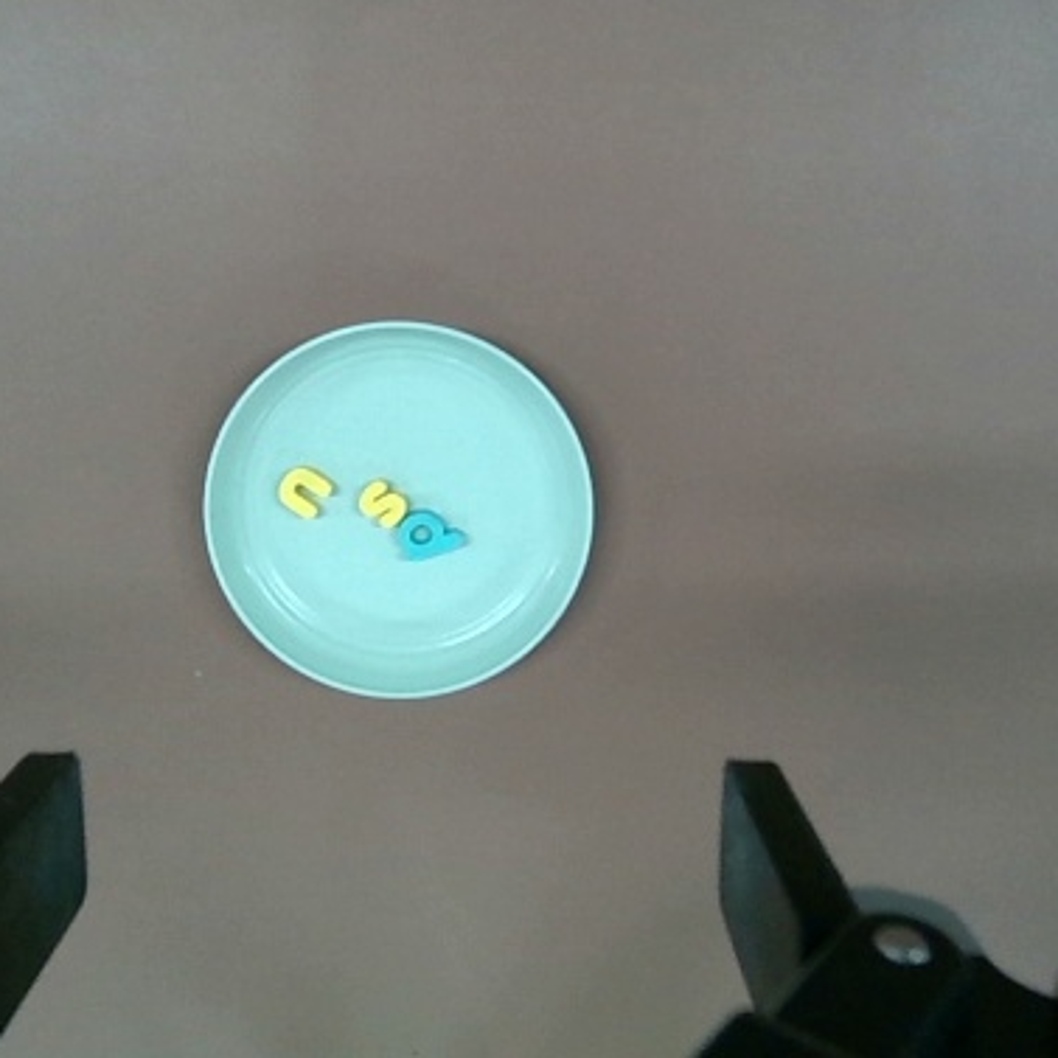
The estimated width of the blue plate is eight inches.
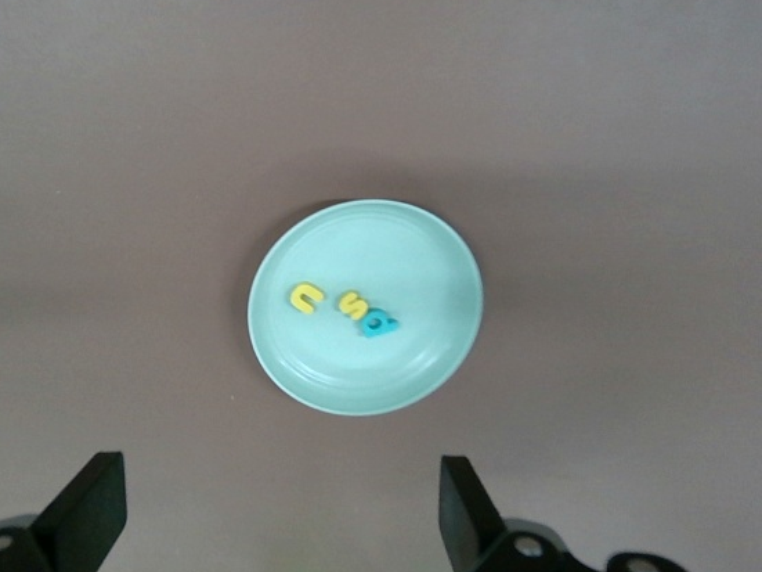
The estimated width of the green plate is eight inches.
